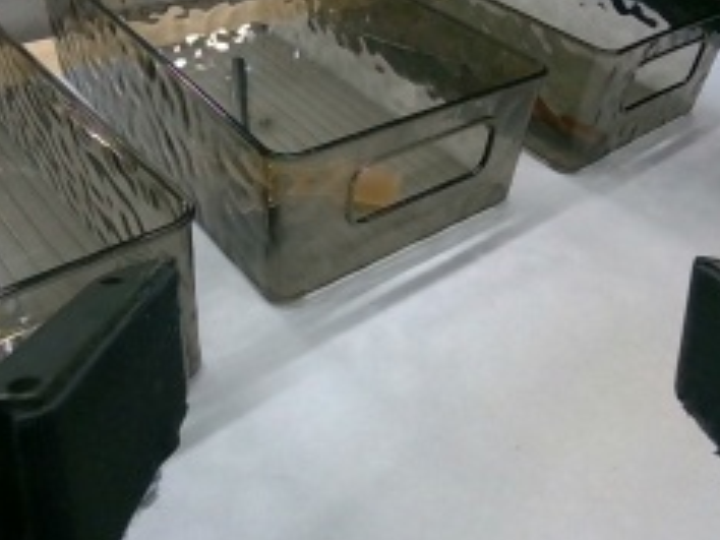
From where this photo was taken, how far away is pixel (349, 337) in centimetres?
27.5
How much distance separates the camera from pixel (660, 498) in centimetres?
23.0
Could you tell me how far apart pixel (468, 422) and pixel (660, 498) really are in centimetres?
7.1
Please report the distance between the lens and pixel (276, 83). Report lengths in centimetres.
42.6
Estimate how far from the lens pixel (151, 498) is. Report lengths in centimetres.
21.7
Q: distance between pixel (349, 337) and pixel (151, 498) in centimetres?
9.7
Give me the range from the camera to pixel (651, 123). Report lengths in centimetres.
41.6
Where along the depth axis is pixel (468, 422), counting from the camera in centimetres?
24.8
